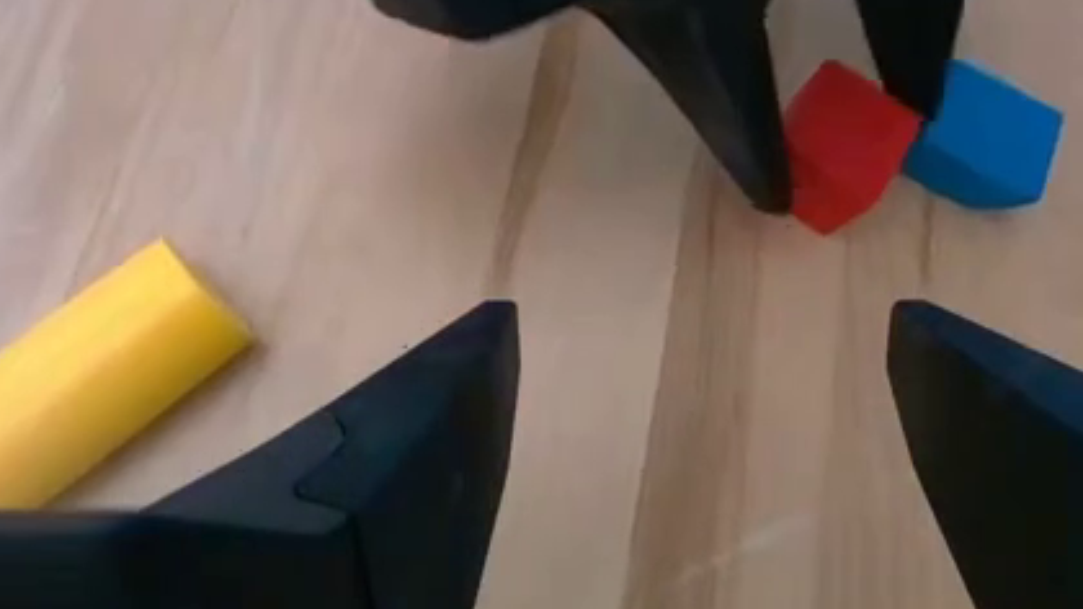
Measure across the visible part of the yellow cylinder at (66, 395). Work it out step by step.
Real span: about 3.0 cm
Edges: (21, 333), (111, 455)
Span in pixels = sqrt((111 - 21)^2 + (455 - 333)^2) = 152 px
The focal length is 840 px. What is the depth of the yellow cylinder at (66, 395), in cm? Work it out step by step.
Distance = focal length * real span / span in pixels = 840 * 3.0 / 152 = 16.6 cm
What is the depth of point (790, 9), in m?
0.253
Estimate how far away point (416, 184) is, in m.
0.214
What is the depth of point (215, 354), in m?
0.176
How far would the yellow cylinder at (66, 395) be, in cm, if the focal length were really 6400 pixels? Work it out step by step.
Distance = focal length * real span / span in pixels = 6400 * 3.0 / 152 = 126.3 cm
